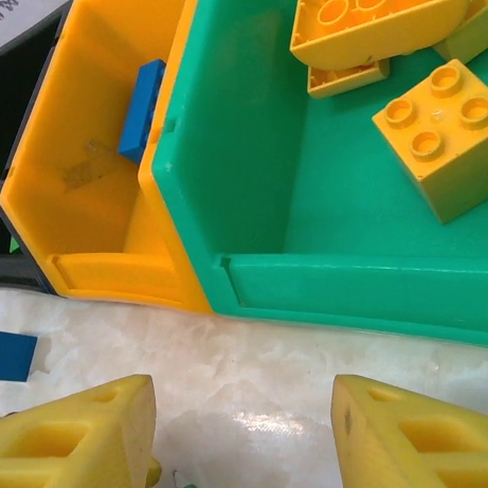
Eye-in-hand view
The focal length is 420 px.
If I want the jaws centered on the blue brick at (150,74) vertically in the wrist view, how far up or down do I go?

Up: 5.2 centimeters

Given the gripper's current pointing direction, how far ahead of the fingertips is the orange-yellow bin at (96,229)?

16.1 centimeters

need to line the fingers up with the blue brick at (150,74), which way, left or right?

Left

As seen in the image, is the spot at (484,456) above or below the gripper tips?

Below

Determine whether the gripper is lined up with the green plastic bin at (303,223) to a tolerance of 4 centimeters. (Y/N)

Y

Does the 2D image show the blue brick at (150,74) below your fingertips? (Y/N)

N

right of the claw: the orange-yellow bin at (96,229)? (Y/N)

N

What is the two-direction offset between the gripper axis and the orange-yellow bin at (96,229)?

Left: 8.7 centimeters, down: 3.2 centimeters

